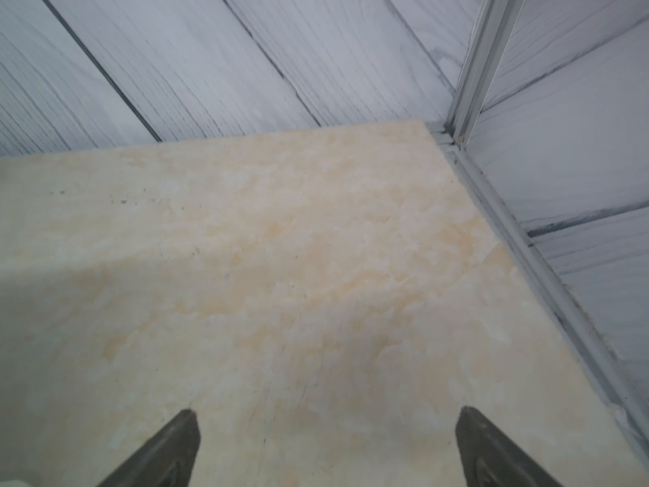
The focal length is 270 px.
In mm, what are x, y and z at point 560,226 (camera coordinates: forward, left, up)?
(282, -249, 16)

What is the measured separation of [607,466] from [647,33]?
1.002ft

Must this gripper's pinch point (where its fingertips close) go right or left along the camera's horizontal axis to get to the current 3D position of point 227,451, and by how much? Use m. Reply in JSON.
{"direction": "left", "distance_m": 0.063}

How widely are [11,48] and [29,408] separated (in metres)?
0.351

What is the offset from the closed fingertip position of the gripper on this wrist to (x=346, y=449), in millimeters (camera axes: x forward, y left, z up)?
(72, -11, -64)

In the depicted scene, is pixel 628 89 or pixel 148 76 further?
pixel 148 76

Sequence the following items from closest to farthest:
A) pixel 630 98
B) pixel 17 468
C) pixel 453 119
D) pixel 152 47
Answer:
1. pixel 17 468
2. pixel 630 98
3. pixel 152 47
4. pixel 453 119

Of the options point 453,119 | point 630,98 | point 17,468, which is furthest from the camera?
point 453,119

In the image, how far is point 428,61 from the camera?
0.351m

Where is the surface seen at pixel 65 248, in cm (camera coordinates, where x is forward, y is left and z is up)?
(26.6, 24.8, -0.6)

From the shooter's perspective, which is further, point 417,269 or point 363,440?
point 417,269

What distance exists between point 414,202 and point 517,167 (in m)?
0.149

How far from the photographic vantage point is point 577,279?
259 millimetres

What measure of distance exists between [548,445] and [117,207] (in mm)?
416

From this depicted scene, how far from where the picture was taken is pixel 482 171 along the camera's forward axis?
361 mm

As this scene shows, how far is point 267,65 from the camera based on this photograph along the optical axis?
1.120ft

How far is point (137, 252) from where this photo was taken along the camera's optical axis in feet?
0.859

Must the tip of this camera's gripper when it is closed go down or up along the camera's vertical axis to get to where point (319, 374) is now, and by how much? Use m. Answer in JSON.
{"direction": "down", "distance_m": 0.033}

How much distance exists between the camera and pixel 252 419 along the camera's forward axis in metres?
0.175

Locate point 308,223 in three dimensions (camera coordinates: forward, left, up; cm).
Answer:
(27.9, 1.6, 1.7)

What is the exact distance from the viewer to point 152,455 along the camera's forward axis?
2.64 inches

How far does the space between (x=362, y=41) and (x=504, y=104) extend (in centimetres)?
19.7

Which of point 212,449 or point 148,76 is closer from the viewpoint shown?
point 212,449

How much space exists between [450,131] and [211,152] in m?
0.327

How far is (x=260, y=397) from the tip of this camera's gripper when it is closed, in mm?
111

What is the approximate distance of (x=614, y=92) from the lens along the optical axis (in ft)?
0.814

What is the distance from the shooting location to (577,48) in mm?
278
